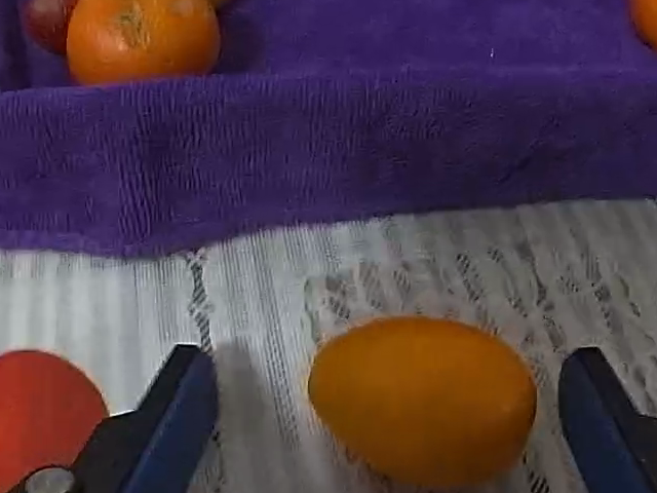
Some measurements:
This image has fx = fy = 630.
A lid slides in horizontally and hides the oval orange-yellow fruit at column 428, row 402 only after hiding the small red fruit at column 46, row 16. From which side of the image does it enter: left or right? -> left
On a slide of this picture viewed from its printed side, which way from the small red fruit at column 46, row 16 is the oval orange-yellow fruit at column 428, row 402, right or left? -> right
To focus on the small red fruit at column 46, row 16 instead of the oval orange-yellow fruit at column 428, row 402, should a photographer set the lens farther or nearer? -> farther
